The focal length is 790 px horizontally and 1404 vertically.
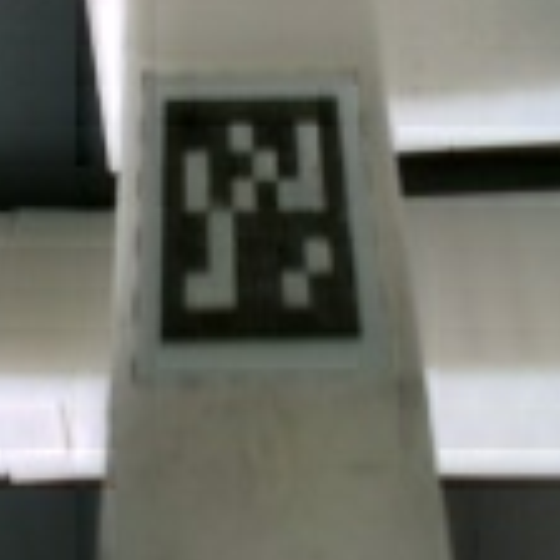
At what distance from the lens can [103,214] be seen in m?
0.18

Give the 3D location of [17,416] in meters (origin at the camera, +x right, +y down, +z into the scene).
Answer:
(-0.058, 0.017, 0.172)

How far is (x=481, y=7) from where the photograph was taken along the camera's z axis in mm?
161

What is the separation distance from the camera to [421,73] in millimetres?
164

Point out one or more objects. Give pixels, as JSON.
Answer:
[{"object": "tagged leg", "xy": [259, 229]}]

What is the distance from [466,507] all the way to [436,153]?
79 mm

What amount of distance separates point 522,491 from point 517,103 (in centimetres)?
9.2

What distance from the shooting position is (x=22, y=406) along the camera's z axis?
17.0cm

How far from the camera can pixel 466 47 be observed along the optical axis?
0.16 metres

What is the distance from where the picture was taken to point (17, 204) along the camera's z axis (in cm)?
18.6

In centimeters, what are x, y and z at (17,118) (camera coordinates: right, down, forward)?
(-5.9, -2.1, 17.6)

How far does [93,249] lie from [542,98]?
0.319ft

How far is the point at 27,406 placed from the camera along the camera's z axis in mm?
171

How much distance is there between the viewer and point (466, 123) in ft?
0.54
